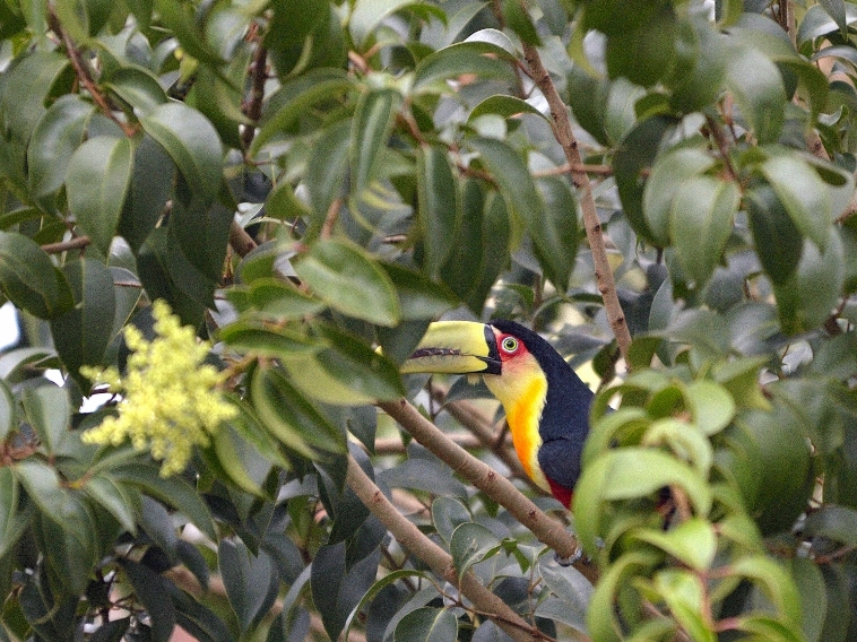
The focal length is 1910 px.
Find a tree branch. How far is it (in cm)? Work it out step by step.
Position in the image: (585, 197)
Edge pixels: (528, 43), (625, 359)
Size in pixels = sqrt((625 - 528)^2 + (359 - 43)^2) = 331 px
Physical size: about 24.0 cm
Distance = focal length * physical size / size in pixels = 1910 * 24.0 / 331 = 138.5 cm
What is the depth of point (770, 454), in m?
1.055
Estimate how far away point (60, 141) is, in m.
1.130
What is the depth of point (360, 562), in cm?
145.6
